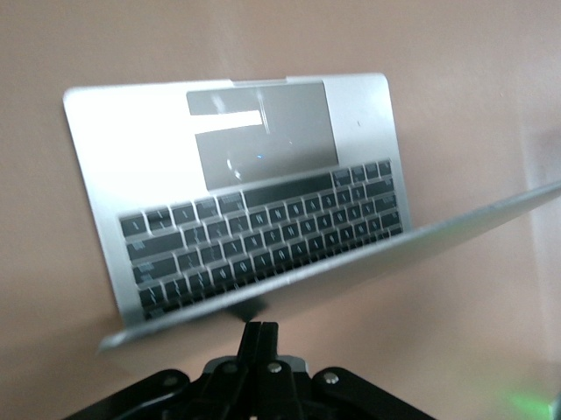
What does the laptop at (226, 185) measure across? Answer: Width-wise, the laptop at (226, 185) comes in at 0.172 m.
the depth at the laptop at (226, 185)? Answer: Along the camera's viewing axis, the laptop at (226, 185) is 0.277 m out.
